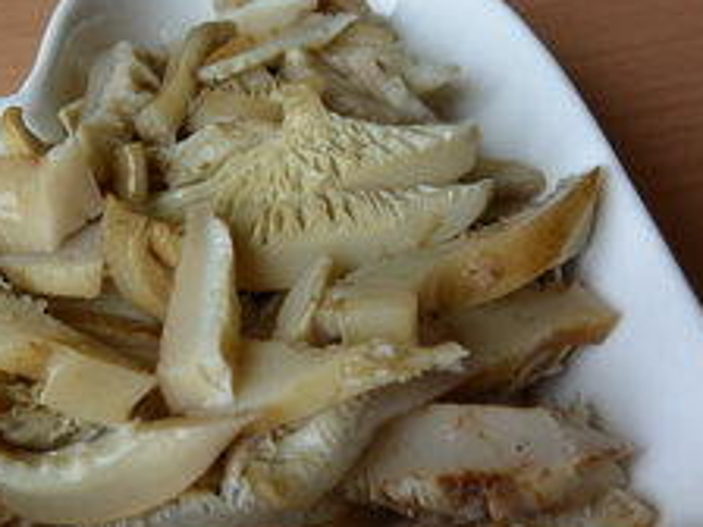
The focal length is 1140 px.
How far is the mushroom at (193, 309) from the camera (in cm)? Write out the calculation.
Opposite edges: (208, 205), (181, 415)
Physical size ≈ 4.0 cm
Size in the image = sqrt((208 - 181)^2 + (415 - 205)^2) = 212 px
Depth = focal length * physical size / size in the image = 1140 * 4.0 / 212 = 21.5 cm
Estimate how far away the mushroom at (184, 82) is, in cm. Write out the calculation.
Opposite edges: (216, 21), (148, 141)
Physical size ≈ 3.2 cm
Size in the image = sqrt((216 - 148)^2 + (141 - 21)^2) = 138 px
Depth = focal length * physical size / size in the image = 1140 * 3.2 / 138 = 26.4 cm
